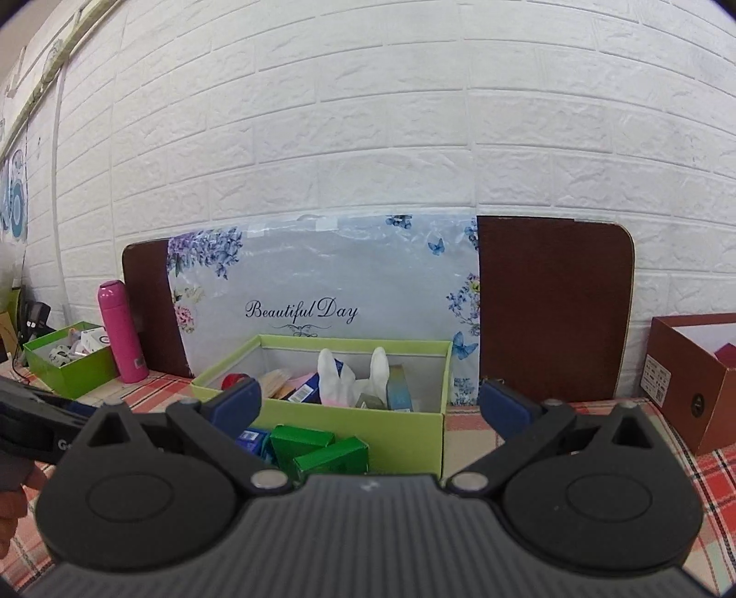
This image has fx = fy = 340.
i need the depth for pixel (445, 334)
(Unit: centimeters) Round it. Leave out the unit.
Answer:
42
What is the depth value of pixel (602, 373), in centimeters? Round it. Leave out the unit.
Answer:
38
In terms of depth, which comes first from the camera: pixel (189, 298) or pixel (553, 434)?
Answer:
pixel (553, 434)
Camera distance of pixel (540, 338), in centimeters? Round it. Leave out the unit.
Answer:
39
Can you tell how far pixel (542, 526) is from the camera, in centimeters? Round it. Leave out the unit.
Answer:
4
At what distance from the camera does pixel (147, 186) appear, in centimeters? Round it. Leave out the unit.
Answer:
51
